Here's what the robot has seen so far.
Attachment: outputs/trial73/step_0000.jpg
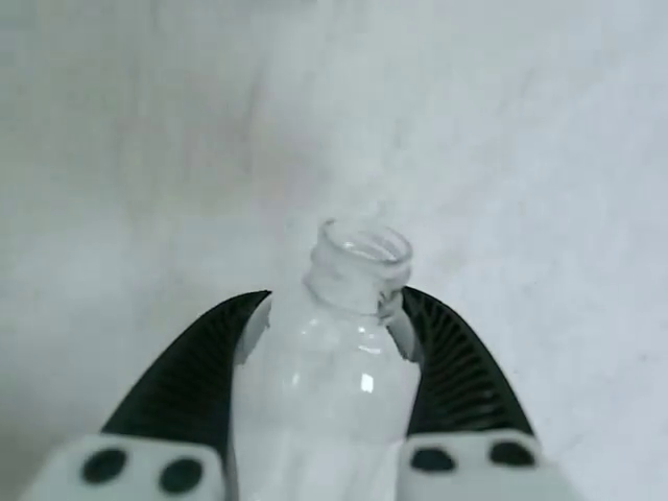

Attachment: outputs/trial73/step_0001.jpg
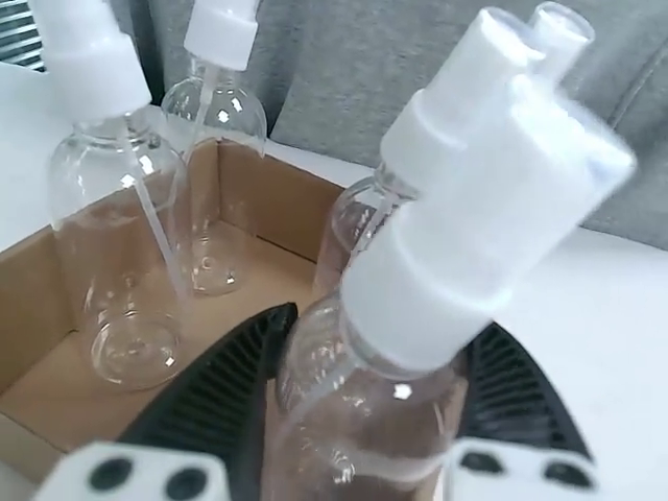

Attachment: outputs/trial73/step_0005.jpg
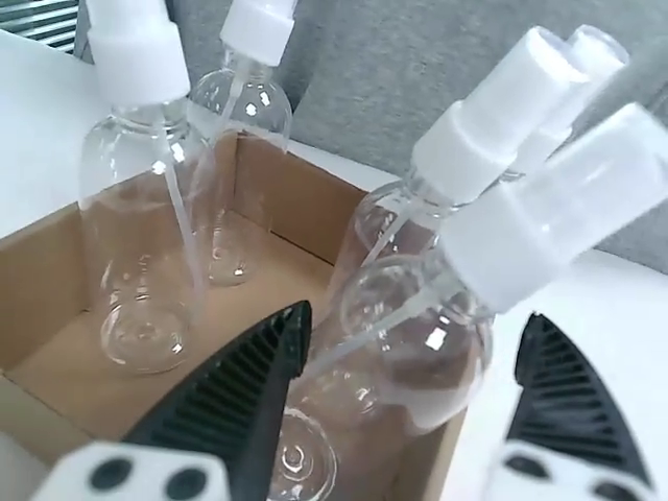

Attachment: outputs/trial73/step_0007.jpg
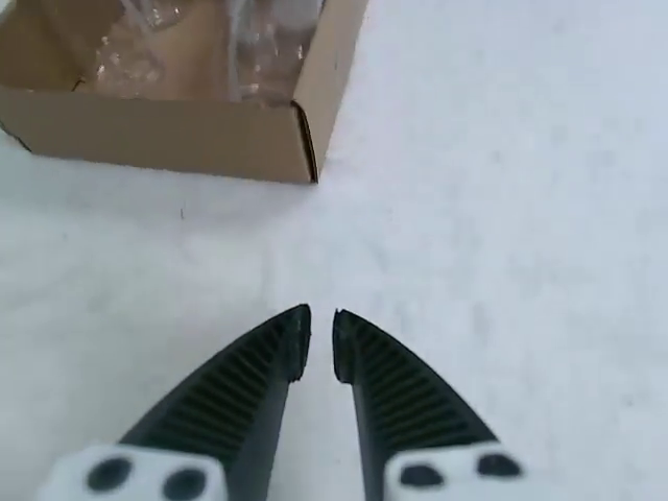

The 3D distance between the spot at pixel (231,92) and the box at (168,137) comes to 5.2 centimeters.
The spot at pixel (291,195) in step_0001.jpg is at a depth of 24.7 centimeters.
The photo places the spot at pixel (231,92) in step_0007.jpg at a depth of 24.8 centimeters.
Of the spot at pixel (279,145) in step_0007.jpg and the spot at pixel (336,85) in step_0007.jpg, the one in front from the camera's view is the spot at pixel (279,145) in step_0007.jpg.
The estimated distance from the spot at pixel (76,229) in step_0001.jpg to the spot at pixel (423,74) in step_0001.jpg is 21.0 centimeters.
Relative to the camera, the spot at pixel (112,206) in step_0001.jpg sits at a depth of 13.6 centimeters.
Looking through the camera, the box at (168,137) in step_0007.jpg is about 21.2 centimeters away.
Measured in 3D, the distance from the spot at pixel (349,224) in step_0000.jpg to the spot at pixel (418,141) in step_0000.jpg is 3.9 centimeters.
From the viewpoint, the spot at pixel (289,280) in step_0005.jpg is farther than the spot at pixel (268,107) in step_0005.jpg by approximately 6.6 centimeters.
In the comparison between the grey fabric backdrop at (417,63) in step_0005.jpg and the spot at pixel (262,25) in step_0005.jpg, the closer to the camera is the spot at pixel (262,25) in step_0005.jpg.
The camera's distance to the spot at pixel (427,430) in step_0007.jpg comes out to 8.9 centimeters.
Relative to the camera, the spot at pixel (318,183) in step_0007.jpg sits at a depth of 23.0 centimeters.
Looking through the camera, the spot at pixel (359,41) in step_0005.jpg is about 27.8 centimeters away.
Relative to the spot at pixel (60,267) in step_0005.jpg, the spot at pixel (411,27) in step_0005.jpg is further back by 8.4 centimeters.
